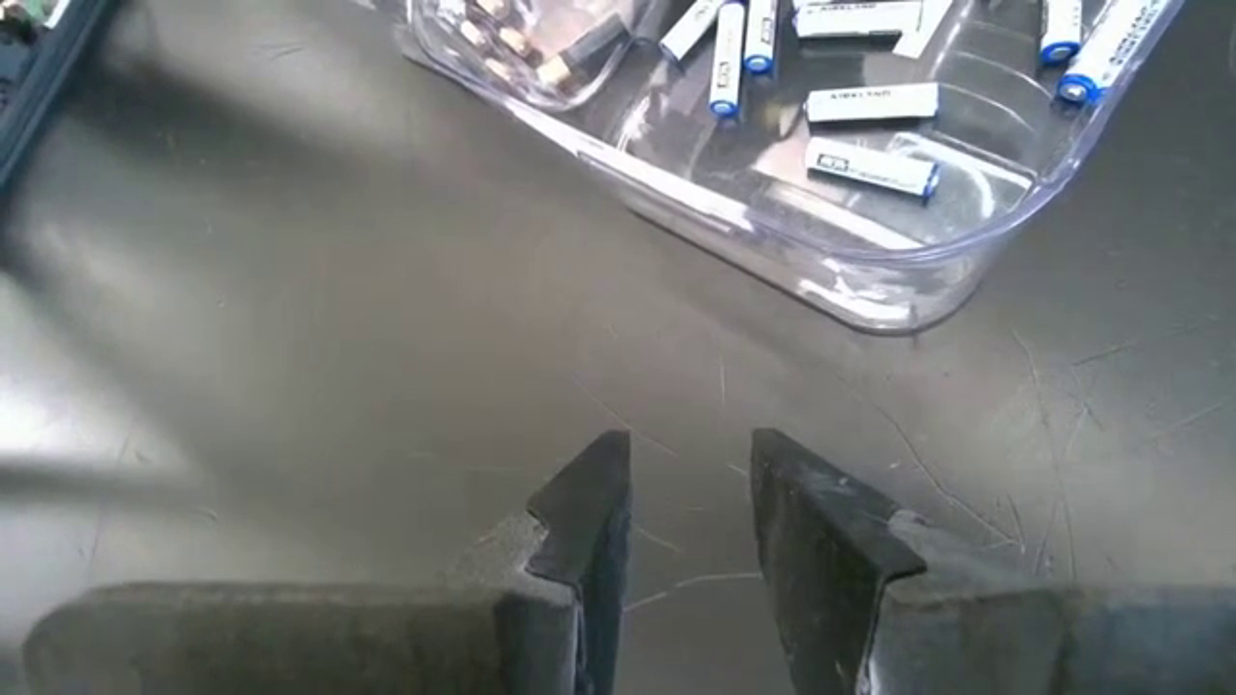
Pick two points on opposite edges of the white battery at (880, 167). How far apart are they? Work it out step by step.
Actual size ≈ 4.4 cm
Endpoints: (808, 150), (937, 182)
Size in pixels = √((937 − 808)² + (182 − 150)²) = 133 px
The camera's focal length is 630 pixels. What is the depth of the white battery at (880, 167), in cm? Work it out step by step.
Distance = focal length × actual size ÷ size in pixels = 630 × 4.4 ÷ 133 = 20.8 cm
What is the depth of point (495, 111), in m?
0.297
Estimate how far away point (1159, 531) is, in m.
0.171
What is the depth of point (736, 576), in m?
0.213
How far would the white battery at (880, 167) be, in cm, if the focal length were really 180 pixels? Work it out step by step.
Distance = focal length × actual size ÷ size in pixels = 180 × 4.4 ÷ 133 = 6.0 cm
